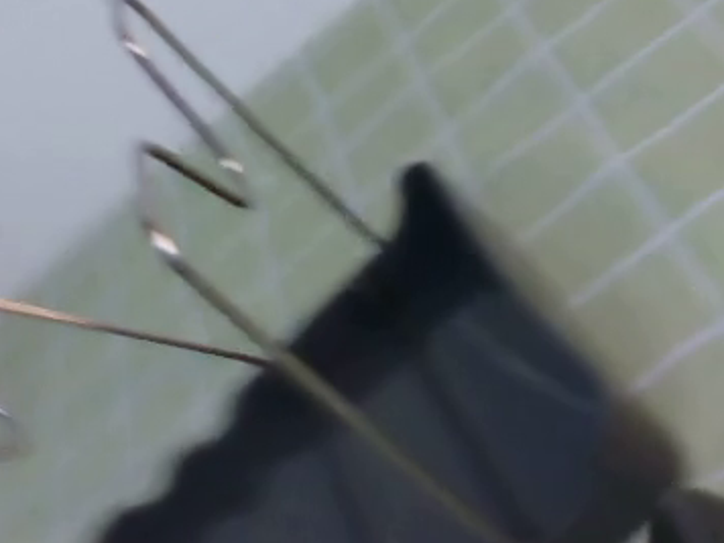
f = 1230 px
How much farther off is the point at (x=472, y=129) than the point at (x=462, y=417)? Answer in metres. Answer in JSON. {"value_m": 0.068}
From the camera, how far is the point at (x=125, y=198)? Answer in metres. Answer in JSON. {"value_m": 0.647}
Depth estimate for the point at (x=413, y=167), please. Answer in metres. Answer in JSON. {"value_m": 0.423}
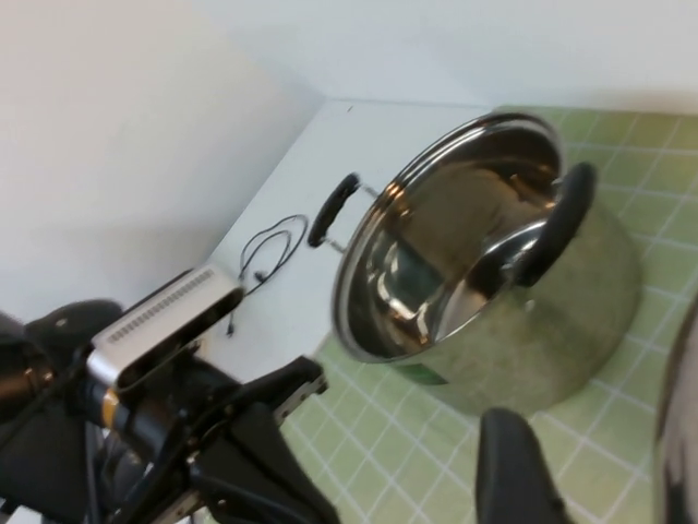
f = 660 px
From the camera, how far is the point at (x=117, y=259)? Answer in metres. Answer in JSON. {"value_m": 1.445}
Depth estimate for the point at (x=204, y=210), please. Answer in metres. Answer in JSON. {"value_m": 1.485}
